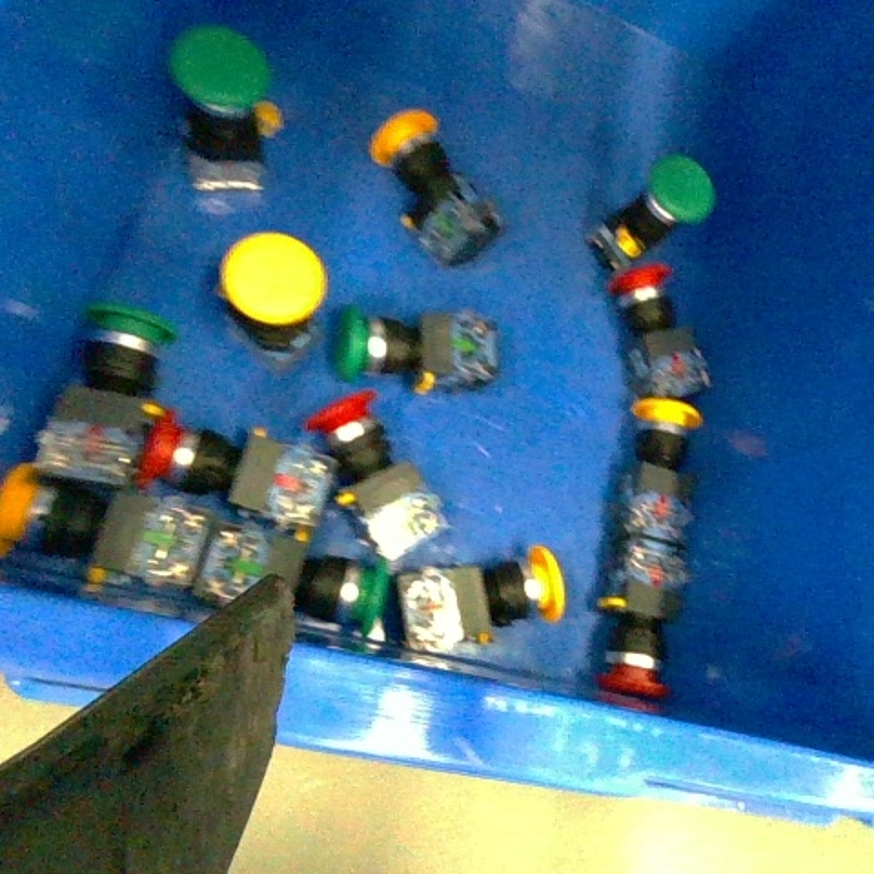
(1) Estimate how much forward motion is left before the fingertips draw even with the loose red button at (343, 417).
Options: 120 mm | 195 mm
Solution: 195 mm
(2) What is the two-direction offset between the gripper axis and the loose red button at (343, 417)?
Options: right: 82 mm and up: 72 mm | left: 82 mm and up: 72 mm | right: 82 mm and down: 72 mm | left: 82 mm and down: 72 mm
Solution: left: 82 mm and down: 72 mm
